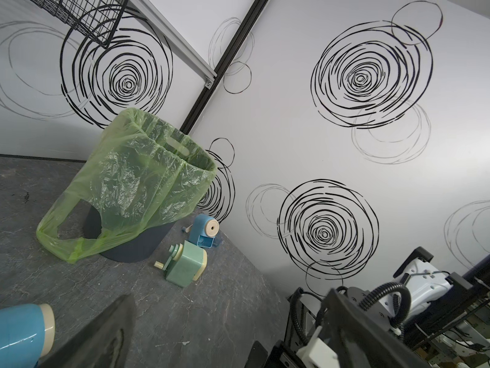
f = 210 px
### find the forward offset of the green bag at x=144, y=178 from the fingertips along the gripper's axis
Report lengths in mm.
224mm

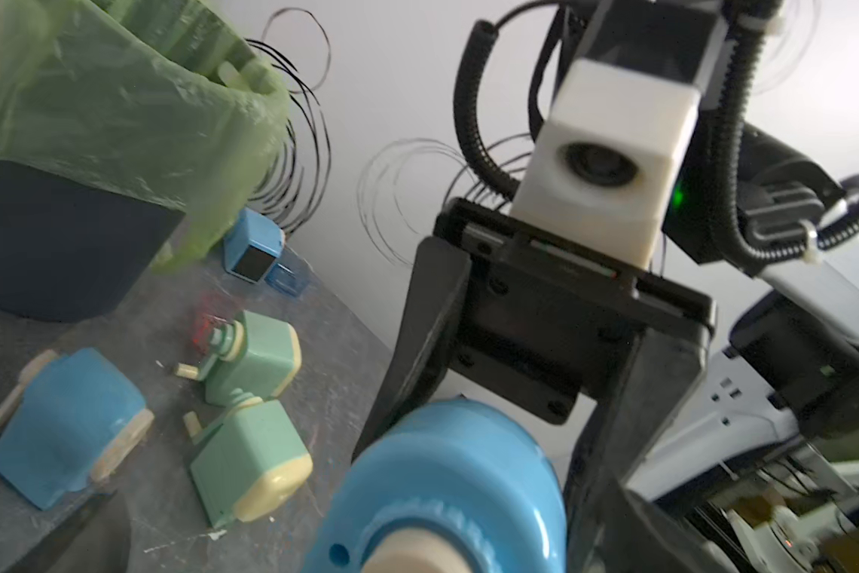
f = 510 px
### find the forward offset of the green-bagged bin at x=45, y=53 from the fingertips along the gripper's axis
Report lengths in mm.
246mm

